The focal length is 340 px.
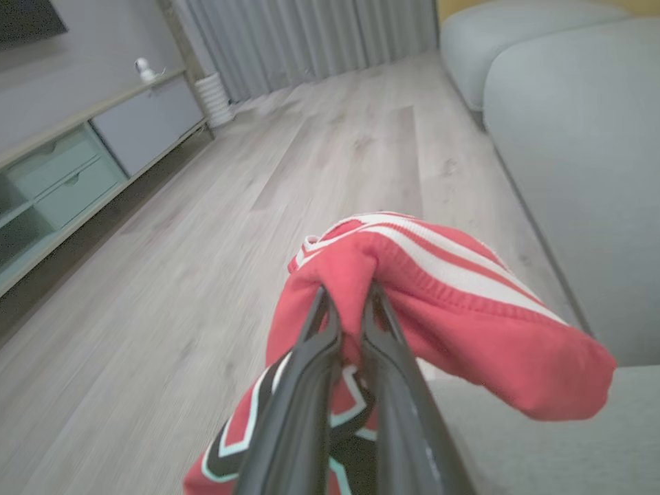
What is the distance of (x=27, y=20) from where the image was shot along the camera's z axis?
1639 millimetres

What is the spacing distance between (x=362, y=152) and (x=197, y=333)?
110.9 centimetres

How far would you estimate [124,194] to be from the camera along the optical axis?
83.81 inches

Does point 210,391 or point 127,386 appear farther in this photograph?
point 127,386

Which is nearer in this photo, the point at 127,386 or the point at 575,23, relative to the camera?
the point at 127,386

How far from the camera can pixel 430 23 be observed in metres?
2.828

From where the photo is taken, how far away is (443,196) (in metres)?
1.146

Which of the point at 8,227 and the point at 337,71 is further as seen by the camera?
the point at 337,71

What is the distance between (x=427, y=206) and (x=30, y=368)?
1385 millimetres

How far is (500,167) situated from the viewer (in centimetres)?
117.9

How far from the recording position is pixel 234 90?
3.448 metres

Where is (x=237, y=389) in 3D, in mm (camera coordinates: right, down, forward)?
(-214, 330, 772)

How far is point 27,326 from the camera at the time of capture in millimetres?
1270

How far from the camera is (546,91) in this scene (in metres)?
0.749

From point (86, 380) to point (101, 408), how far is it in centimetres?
14.7

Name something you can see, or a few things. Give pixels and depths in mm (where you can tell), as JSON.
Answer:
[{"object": "wooden floor", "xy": [183, 275], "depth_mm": 1226}, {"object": "garment", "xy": [458, 303]}, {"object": "low cabinet", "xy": [47, 179], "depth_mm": 1416}]

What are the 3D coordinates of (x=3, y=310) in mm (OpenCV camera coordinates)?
(-1379, 265, 1419)

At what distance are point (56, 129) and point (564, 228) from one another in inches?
73.91
